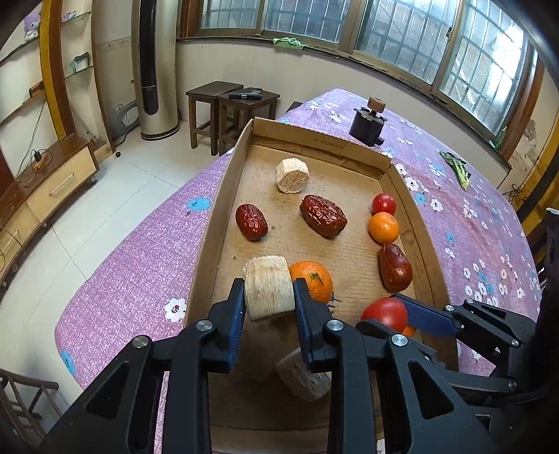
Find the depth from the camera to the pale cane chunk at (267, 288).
Approximately 10.5cm.

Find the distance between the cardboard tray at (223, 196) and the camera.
Approximately 16.3cm.

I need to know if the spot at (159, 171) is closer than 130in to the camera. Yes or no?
Yes.

